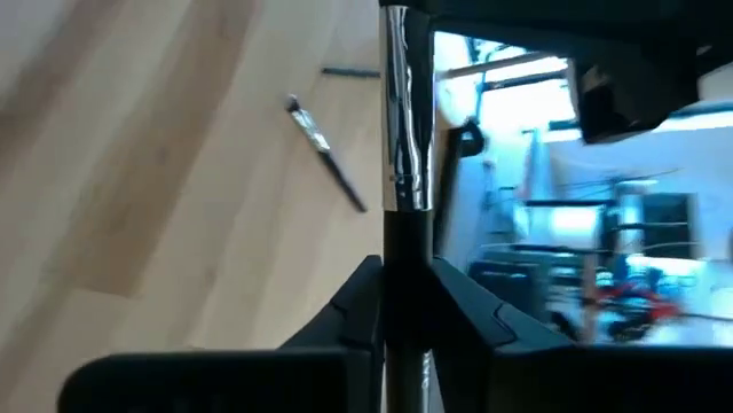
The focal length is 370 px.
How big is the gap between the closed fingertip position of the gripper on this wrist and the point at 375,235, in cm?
28.4

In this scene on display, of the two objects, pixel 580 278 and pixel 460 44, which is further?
pixel 580 278

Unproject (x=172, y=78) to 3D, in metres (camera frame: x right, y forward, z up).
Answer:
(-0.120, 0.219, 0.076)

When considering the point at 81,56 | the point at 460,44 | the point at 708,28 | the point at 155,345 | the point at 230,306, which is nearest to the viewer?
the point at 708,28

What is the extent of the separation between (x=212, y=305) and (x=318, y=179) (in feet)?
0.44

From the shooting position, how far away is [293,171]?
0.977 feet

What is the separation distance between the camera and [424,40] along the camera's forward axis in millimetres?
88

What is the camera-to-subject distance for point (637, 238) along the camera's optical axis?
312.3 cm

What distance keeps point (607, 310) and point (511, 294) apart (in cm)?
87.4

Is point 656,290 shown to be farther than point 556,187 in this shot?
No

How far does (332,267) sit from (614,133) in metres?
0.25

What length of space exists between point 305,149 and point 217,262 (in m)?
0.12

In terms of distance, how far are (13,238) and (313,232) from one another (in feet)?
0.62

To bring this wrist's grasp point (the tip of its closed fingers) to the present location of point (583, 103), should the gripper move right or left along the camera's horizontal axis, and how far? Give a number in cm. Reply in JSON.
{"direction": "right", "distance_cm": 7.9}

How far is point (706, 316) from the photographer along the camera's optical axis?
2842 mm

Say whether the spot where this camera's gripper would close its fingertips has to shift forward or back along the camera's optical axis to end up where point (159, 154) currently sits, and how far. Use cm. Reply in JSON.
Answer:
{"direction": "forward", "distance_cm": 10.4}

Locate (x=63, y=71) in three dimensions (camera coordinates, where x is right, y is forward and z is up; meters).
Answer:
(-0.149, 0.176, 0.064)

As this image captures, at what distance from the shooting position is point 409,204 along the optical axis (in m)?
0.09

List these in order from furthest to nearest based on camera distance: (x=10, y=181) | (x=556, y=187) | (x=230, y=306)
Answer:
(x=556, y=187) → (x=230, y=306) → (x=10, y=181)

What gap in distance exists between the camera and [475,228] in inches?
125.36

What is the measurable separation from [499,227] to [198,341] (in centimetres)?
335.8

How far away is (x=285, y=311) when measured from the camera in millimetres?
290

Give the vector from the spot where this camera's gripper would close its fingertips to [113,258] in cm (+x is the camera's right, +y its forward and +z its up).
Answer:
(-14.7, 8.4, -0.9)

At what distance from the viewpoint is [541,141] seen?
3.65 meters

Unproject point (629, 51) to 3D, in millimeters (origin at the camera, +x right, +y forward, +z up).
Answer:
(67, 97, 41)

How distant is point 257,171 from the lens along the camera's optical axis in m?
0.27

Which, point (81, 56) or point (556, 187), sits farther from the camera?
point (556, 187)
